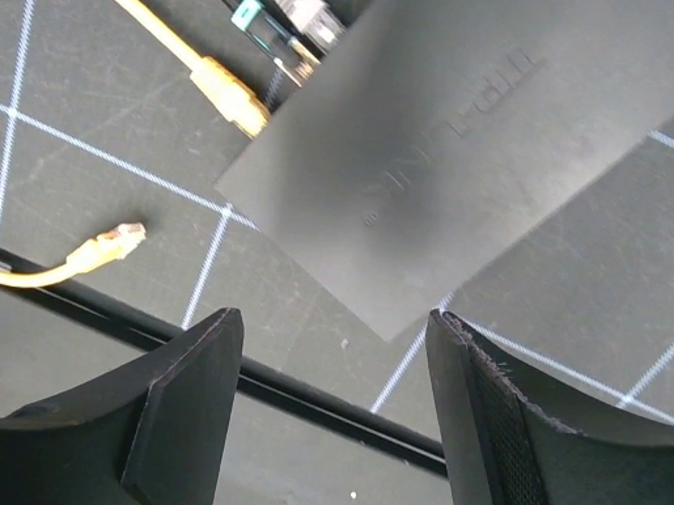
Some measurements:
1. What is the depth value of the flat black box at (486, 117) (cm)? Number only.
17.9
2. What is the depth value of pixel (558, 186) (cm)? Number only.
18.5
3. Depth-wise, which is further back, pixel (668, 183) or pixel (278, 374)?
pixel (278, 374)
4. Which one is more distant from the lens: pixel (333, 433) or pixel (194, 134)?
pixel (333, 433)
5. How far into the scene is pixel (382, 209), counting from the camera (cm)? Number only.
19.7
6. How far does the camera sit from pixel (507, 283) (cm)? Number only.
23.0
